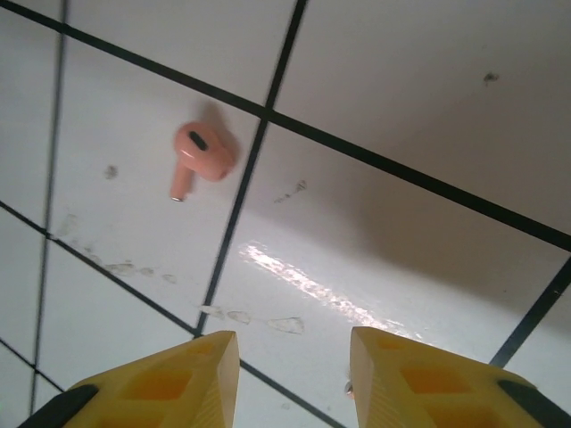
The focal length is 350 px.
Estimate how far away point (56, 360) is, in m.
0.208
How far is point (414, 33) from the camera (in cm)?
9.6
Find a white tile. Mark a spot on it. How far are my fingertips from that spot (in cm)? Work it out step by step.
Where the fingertips would meet: at (293, 347), depth ≈ 9.3 cm
White tile: at (361, 249), depth ≈ 11.7 cm
Ahead = object depth - fingertip depth = 11.7 - 9.3 = 2.4 cm
Right of the fingertips ≈ 2.3 cm
Down from the fingertips ≈ -2.4 cm
Distance = sqrt(ahead^2 + right^2 + down^2) = sqrt(2.4^2 + 2.3^2 + (-2.4)^2) = 4.1 cm
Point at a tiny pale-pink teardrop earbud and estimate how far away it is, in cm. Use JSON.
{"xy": [201, 152], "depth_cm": 11.9}
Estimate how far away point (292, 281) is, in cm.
13.0
